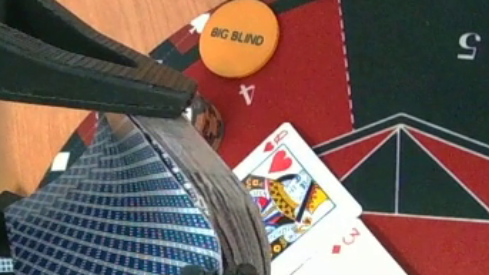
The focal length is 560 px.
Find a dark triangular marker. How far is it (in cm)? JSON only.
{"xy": [429, 191], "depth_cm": 25.1}
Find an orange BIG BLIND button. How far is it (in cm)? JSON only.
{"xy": [238, 42], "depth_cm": 32.0}
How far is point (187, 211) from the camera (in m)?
0.106
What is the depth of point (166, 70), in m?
0.137
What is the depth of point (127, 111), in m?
0.125
